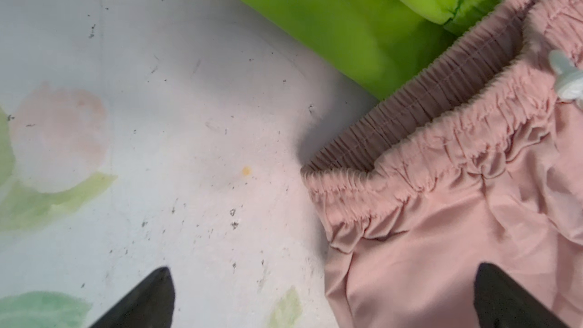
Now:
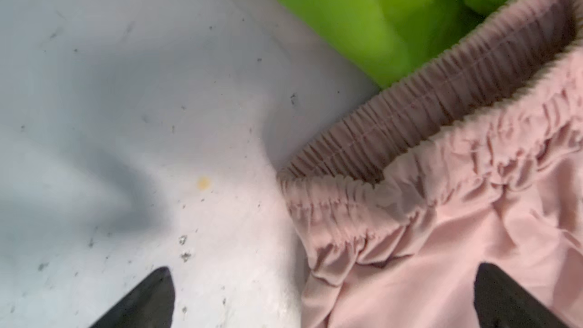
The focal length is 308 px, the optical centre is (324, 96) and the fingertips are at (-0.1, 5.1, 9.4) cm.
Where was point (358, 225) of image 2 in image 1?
[362, 206]
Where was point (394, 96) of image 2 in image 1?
[387, 107]
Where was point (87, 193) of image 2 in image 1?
[172, 175]
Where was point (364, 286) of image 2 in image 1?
[370, 255]
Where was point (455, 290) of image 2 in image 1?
[453, 269]
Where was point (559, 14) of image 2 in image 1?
[515, 34]
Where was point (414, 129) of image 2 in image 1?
[405, 131]
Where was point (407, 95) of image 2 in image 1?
[397, 105]
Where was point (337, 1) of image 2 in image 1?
[337, 36]
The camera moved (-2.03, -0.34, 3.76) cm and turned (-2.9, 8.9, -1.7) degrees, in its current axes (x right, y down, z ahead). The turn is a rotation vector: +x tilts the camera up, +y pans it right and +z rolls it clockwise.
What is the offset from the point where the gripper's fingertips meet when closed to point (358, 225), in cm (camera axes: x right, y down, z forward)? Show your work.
Match in image 1: (362, 206)
Lens distortion: small
Corrected for the turn = (362, 206) rotated by (2.9, -8.9, 1.7) degrees = (311, 188)
Parallax in x = 311 − 358 = -47 px
Pixels from centre = 311 − 324 = -13 px
Depth = (focal length × move right − pixels from centre × move ahead) ÷ parallax = (308 × (-2.03) − (-13) × 3.76) ÷ (-47) = (-625.24 − (-48.88)) ÷ (-47) = -576.36 ÷ (-47) = 12.3 cm
Right of the camera ≈ 1.4 cm
Down from the camera ≈ 4.8 cm
Offset = (right, down, depth) − fingertips = (1.4, 4.8, 12.3) − (-0.1, 5.1, 9.4) = (1.5, -0.3, 2.9) cm
Is that point where the fingertips would close? no
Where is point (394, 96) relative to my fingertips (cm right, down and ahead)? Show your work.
Match in image 1: (387, 107)
Lens distortion: small
Corrected for the turn = (387, 107) rotated by (2.9, -8.9, 1.7) degrees = (338, 92)
Parallax in x = 338 − 394 = -56 px
Pixels from centre = 338 − 324 = 14 px
Depth = (focal length × move right − pixels from centre × move ahead) ÷ parallax = (308 × (-2.03) − 14 × 3.76) ÷ (-56) = (-625.24 − 52.64) ÷ (-56) = -677.88 ÷ (-56) = 12.1 cm
Right of the camera = (x − centre x) × depth ÷ focal length = (394 − 324) × 12.1 ÷ 308 = 2.8 cm
Down from the camera = (y − centre y) × depth ÷ focal length = (96 − 96) × 12.1 ÷ 308 = 0.0 cm
Offset = (right, down, depth) − fingertips = (2.8, 0.0, 12.1) − (-0.1, 5.1, 9.4) = (2.9, -5.1, 2.7) cm
Is that point where the fingertips would close? no
